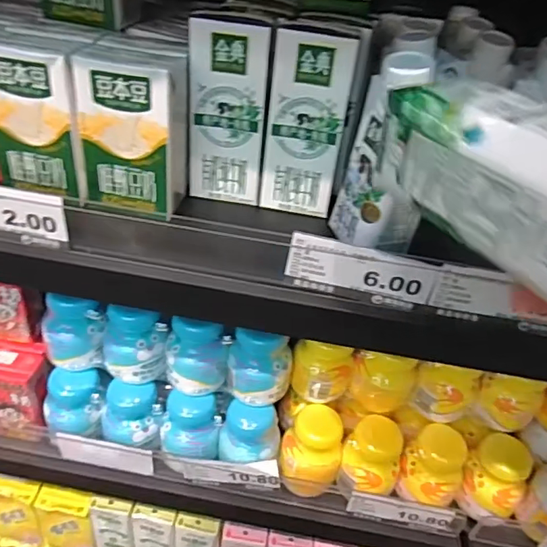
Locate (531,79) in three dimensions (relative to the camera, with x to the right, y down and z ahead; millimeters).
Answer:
(177, -133, 344)

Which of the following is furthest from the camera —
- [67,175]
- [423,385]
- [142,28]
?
[423,385]

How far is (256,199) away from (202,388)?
17.7cm

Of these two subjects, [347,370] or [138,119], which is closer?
[138,119]

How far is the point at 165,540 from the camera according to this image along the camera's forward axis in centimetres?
57.3

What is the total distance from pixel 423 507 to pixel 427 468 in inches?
1.55

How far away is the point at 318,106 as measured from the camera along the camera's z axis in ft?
1.156

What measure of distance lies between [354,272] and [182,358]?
0.195m

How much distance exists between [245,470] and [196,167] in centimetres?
26.8

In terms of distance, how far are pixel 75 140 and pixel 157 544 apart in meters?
0.469

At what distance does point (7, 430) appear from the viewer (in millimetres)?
486

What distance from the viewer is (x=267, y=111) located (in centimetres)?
35.9

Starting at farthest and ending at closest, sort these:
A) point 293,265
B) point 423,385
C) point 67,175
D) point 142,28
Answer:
point 423,385 > point 142,28 > point 67,175 > point 293,265

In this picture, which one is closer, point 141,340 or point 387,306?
point 387,306

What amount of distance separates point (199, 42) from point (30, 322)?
0.293 m

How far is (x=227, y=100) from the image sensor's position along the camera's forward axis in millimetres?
359

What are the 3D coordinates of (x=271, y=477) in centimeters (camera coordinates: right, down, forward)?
(-0.2, 18.3, 45.1)

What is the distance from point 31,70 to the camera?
32.3cm

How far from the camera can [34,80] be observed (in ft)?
1.069

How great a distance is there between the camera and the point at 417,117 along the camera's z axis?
0.613 feet

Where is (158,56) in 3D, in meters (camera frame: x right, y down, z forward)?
(-0.078, -0.146, 0.338)

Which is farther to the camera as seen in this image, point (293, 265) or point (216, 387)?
point (216, 387)

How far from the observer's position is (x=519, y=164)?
157 millimetres
